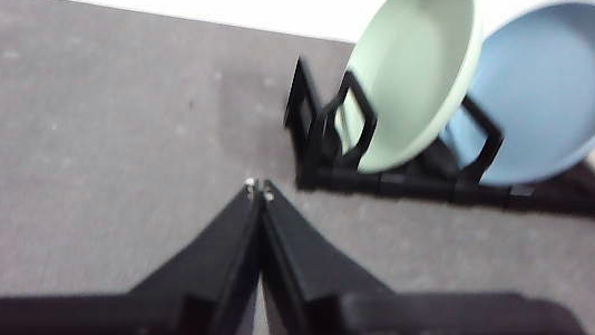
- Is the green plate located at (415, 55) most distant from the left or right edge of the photo?
= left
- After spinning the image a half circle, would the green plate located at (415, 55) lie left or right of centre?
= left
